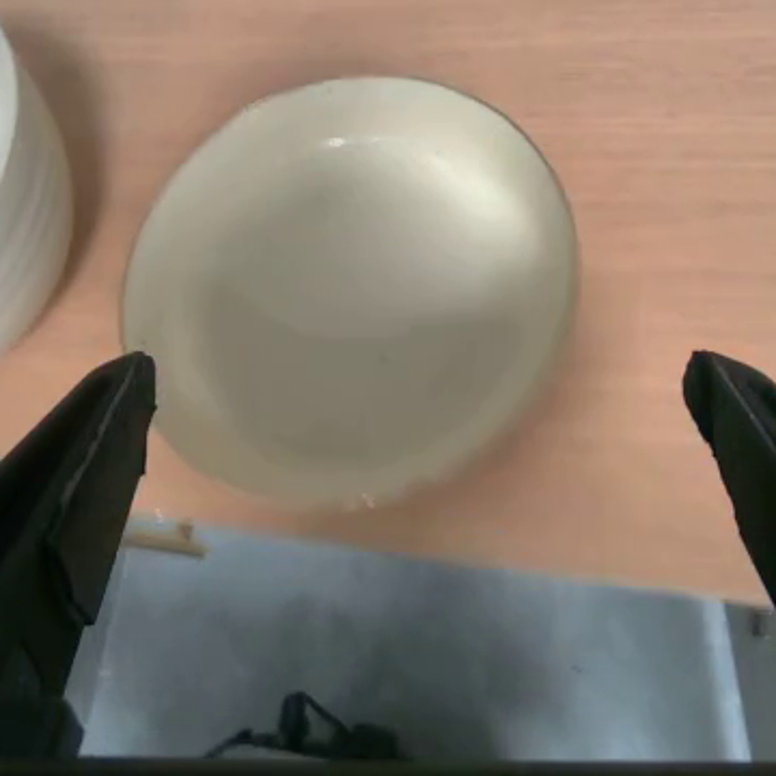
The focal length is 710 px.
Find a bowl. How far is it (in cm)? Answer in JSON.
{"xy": [348, 305], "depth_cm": 26.4}
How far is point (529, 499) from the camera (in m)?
0.226
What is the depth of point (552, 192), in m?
0.240
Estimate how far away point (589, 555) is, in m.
0.216
